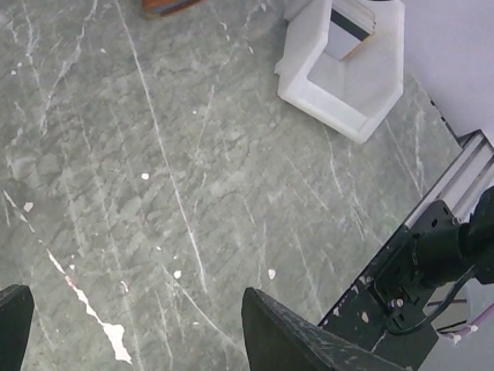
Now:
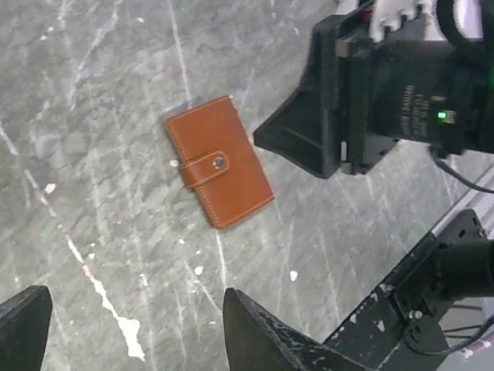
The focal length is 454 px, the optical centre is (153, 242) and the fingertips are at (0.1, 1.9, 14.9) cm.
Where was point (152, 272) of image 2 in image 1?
[132, 278]
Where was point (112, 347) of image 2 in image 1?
[99, 352]
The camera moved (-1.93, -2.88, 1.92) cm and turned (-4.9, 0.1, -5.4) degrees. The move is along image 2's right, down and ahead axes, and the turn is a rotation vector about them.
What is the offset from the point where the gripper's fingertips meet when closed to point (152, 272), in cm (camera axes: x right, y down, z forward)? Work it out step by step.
Match in image 1: (132, 278)
Lens distortion: small
Without the rotation = (132, 278) rotated by (4.9, -0.1, 5.4) degrees = (130, 237)
Disparity in y = 237 - 272 = -35 px
Pixels from centre = 237 - 242 = -5 px
Depth = (focal length · move down - pixels from centre · move ahead) / disparity = (454 · (-2.88) - (-5) · 1.92) / (-35) = (-1307.52 - (-9.6)) / (-35) = -1297.92 / (-35) = 37.1 cm
Right of the camera = (x - centre x) · depth / focal length = (152 - 153) · 37.1 / 454 = -0.1 cm
Down from the camera = (y - centre y) · depth / focal length = (272 - 242) · 37.1 / 454 = 2.5 cm
From the fingertips = (right, down, depth) - fingertips = (-0.1, 2.5, 37.1) - (0.1, 1.9, 14.9) = (-0.2, 0.6, 22.2) cm
Would the fingertips close on that exact spot? no
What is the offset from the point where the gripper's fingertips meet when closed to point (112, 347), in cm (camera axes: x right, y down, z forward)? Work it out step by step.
Match in image 1: (99, 352)
Lens distortion: small
Without the rotation = (99, 352) rotated by (4.9, -0.1, 5.4) degrees = (91, 306)
Disparity in y = 306 - 347 = -41 px
Pixels from centre = 306 - 242 = 64 px
Depth = (focal length · move down - pixels from centre · move ahead) / disparity = (454 · (-2.88) - 64 · 1.92) / (-41) = (-1307.52 - 122.88) / (-41) = -1430.4 / (-41) = 34.9 cm
Right of the camera = (x - centre x) · depth / focal length = (112 - 153) · 34.9 / 454 = -3.2 cm
Down from the camera = (y - centre y) · depth / focal length = (347 - 242) · 34.9 / 454 = 8.1 cm
From the fingertips = (right, down, depth) - fingertips = (-3.2, 8.1, 34.9) - (0.1, 1.9, 14.9) = (-3.3, 6.2, 20.0) cm
Would the fingertips close on that exact spot? no
